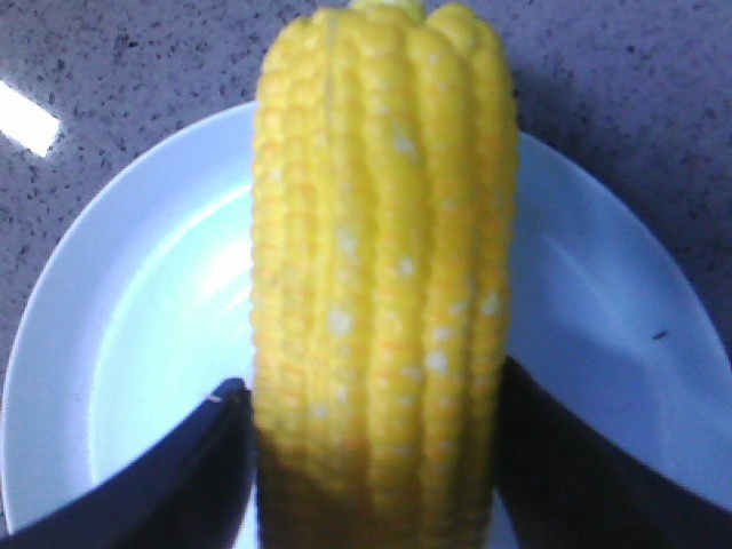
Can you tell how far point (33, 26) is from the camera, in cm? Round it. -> approx. 18 cm
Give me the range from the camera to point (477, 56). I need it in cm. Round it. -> approx. 10 cm
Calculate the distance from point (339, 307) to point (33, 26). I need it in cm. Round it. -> approx. 16 cm
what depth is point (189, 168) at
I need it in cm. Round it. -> approx. 15 cm
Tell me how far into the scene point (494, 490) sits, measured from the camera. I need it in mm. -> approx. 72 mm
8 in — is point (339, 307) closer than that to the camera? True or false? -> true
